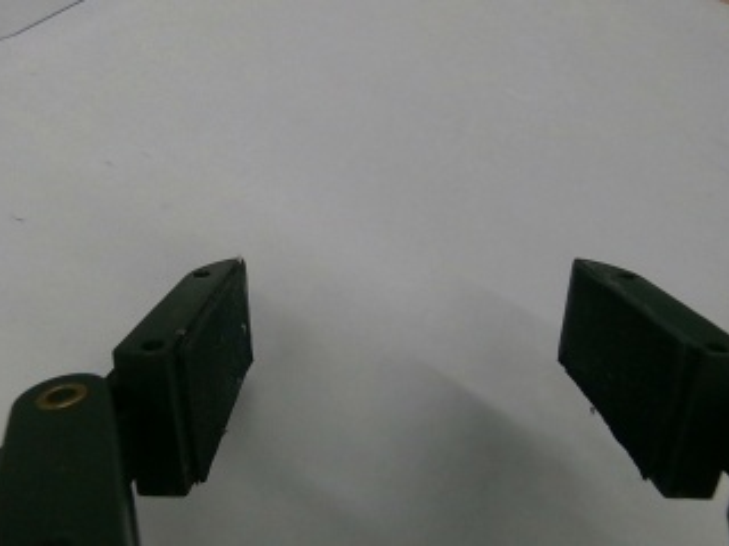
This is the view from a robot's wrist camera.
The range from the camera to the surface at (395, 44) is 20.6 cm.
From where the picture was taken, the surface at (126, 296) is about 12.1 cm away.
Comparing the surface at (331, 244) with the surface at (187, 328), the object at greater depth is the surface at (331, 244).
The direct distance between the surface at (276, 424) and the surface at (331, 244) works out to 5.3 cm.
